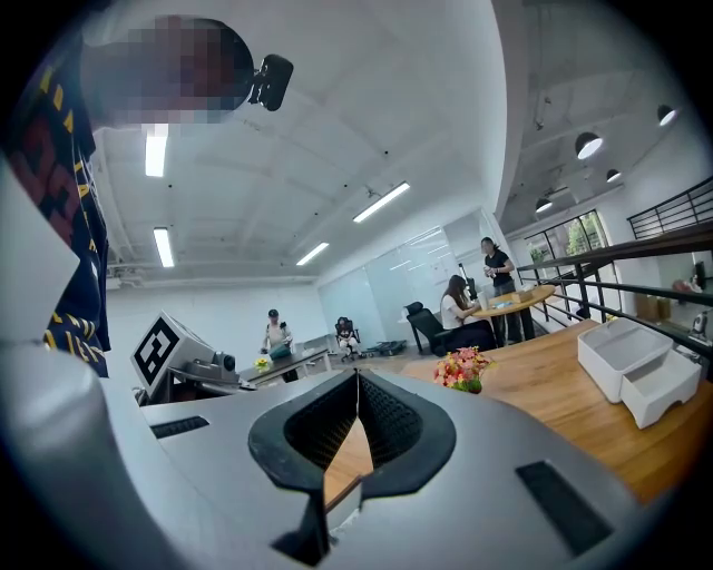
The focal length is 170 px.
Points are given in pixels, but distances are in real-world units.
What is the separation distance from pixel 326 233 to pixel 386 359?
138.61 inches

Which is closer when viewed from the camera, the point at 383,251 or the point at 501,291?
the point at 501,291

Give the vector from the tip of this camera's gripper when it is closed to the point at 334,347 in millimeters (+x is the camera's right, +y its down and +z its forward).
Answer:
(-721, 1825, 4903)

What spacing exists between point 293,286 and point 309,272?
26.70 inches

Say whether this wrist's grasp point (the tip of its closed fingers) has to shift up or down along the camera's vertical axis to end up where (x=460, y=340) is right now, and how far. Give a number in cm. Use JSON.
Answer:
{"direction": "down", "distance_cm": 51.3}

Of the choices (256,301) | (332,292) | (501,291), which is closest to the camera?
(501,291)

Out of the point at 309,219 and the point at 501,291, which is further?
the point at 309,219

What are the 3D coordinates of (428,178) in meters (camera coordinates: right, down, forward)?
(1.531, -2.382, 3.151)

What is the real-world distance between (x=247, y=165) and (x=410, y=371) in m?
3.349

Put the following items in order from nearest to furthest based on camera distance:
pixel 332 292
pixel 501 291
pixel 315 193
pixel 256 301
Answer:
pixel 501 291
pixel 315 193
pixel 256 301
pixel 332 292

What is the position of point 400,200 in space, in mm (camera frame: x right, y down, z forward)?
(986, -2025, 3621)

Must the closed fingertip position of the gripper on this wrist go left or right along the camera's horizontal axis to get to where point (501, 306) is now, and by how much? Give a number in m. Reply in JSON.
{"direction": "right", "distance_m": 1.362}

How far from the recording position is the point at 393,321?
3855mm

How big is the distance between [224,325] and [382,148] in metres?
5.023

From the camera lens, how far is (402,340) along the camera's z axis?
370.8cm

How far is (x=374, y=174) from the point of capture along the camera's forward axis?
2.990 meters

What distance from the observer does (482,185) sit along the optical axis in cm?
249.3

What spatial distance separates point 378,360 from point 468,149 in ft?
14.455

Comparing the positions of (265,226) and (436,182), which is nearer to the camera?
(436,182)

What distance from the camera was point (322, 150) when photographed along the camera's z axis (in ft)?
7.359

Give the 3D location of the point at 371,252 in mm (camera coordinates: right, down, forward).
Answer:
(336, -896, 4208)

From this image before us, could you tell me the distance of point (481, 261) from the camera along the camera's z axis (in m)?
2.987

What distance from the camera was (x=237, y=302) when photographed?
3.766m

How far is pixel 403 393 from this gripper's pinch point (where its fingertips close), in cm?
4.6

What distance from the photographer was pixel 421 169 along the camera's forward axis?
2.917 meters

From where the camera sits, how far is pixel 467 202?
9.129ft

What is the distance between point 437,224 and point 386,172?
58.82 inches
